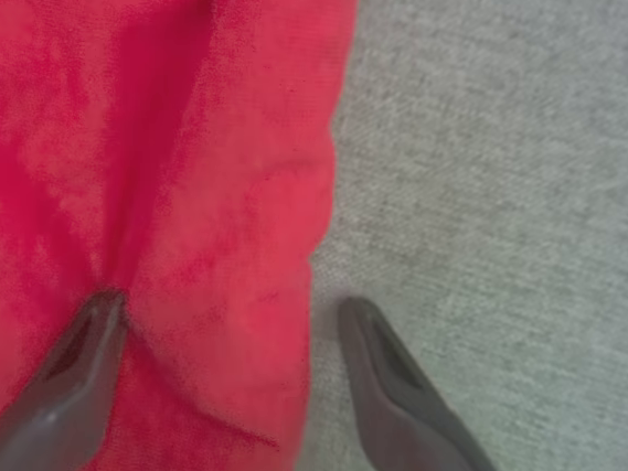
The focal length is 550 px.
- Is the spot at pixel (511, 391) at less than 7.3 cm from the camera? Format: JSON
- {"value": false}
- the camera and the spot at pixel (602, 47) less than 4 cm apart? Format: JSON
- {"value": false}
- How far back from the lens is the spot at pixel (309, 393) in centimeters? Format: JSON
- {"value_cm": 9.8}
